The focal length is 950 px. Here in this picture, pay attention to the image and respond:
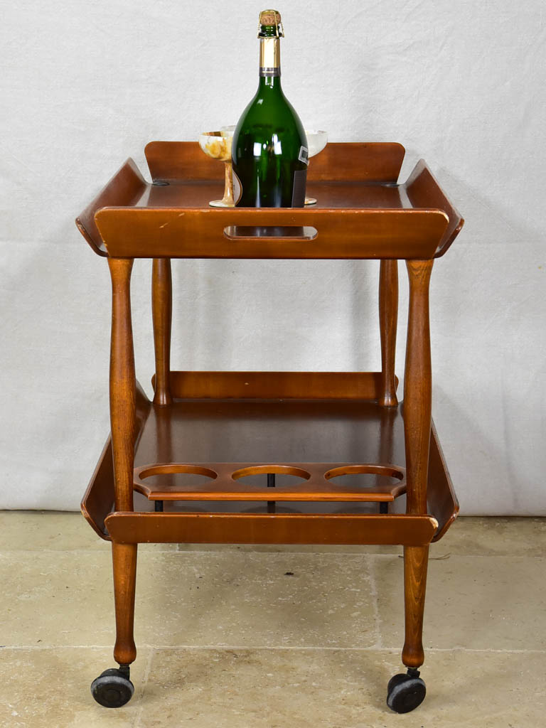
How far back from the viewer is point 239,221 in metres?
1.38

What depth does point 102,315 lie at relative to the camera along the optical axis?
2.24 meters

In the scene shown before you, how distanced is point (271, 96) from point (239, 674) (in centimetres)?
100

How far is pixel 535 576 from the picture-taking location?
2033mm

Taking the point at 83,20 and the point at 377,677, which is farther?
the point at 83,20

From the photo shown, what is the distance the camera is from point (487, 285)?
87.2 inches

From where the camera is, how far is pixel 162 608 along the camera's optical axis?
6.22 ft

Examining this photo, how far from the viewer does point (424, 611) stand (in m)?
1.90

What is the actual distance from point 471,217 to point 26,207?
102cm

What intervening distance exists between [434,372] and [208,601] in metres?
0.78

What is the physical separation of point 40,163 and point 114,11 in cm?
37

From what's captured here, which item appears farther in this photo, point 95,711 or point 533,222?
point 533,222

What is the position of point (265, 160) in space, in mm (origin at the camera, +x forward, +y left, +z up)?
(1531, 12, 329)

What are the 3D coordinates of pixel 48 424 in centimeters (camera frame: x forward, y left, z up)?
(232, 55, -15)

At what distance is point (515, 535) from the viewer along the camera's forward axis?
223cm

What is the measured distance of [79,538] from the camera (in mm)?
2213

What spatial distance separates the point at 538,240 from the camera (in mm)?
2186

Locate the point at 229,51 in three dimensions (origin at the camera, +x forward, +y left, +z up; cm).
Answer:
(209, 10, 69)

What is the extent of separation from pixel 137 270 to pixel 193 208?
2.83ft

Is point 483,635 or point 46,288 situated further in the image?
point 46,288

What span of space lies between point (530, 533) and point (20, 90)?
1.55 m
